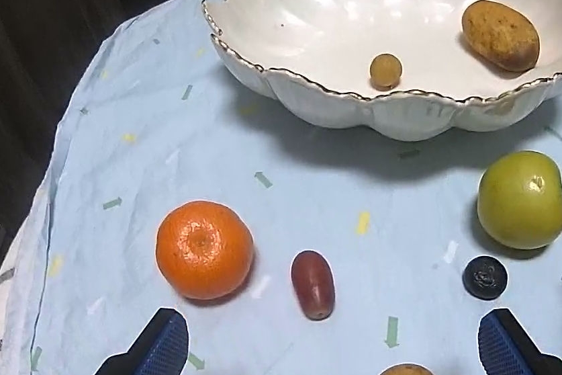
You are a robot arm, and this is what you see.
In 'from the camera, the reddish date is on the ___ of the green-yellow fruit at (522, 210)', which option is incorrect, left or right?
Right.

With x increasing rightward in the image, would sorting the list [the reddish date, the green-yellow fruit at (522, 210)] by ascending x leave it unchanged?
Yes.

